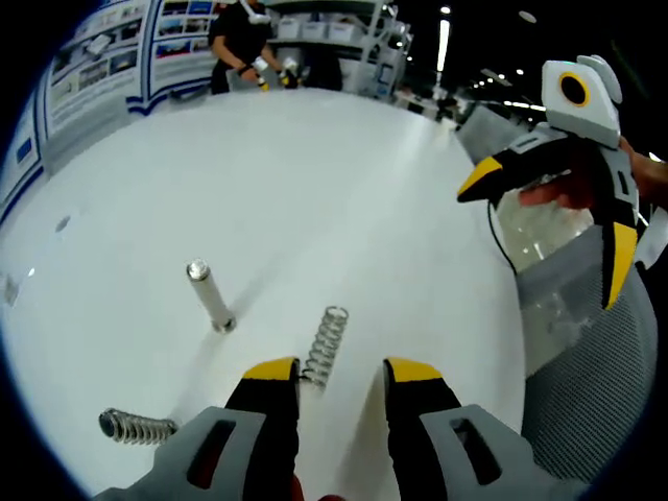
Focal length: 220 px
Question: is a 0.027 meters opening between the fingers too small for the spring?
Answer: No

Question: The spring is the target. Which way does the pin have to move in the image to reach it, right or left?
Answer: right

